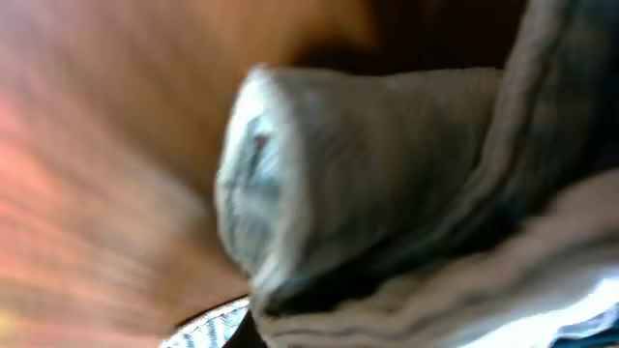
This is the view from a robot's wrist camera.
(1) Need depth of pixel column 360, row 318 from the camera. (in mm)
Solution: 65
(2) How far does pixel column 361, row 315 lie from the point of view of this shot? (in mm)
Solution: 66
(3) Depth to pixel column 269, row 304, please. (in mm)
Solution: 74
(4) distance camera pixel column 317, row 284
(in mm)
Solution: 72
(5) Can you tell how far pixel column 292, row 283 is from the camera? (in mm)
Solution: 71
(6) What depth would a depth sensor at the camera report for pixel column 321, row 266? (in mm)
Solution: 71
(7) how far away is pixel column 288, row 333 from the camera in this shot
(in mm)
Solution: 66
